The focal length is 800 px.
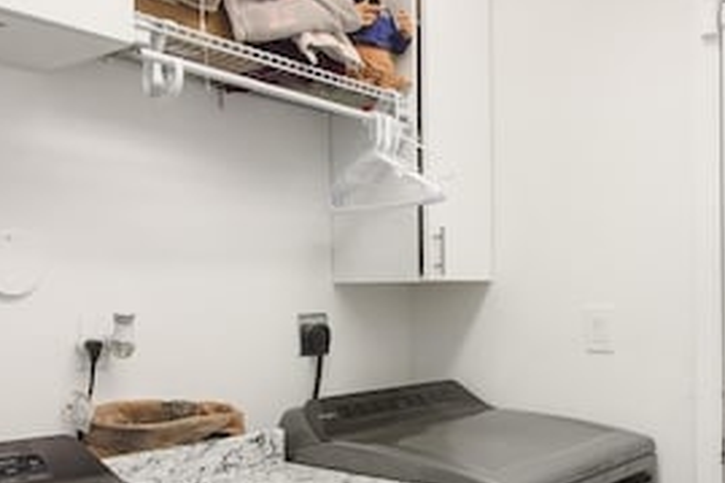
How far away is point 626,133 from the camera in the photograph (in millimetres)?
2210

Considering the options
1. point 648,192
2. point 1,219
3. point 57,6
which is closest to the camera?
point 57,6

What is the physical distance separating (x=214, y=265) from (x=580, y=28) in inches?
48.5

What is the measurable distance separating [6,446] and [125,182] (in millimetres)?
681

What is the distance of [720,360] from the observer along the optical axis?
6.48 feet

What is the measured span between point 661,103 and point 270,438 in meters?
1.36

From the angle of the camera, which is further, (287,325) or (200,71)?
(287,325)

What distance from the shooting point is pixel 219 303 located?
7.02 feet

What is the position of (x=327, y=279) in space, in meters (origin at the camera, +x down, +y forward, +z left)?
(0.12, 2.44, 0.09)

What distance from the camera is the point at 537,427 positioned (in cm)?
207

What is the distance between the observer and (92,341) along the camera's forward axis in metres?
1.86

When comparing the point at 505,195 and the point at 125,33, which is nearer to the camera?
the point at 125,33

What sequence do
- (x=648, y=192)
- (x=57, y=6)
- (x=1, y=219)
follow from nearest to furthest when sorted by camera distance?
(x=57, y=6)
(x=1, y=219)
(x=648, y=192)

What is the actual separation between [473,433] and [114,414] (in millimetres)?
848

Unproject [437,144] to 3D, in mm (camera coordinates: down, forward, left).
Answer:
(-264, 2294, -224)

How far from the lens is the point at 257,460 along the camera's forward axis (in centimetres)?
193

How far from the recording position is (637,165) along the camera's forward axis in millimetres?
2179

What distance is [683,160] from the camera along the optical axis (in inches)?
82.3

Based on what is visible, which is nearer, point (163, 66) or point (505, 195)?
point (163, 66)

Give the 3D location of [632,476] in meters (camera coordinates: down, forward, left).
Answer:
(0.61, 1.96, -0.71)

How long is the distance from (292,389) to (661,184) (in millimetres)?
1179

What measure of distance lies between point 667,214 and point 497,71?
0.73 metres

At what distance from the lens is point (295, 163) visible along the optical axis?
237 cm
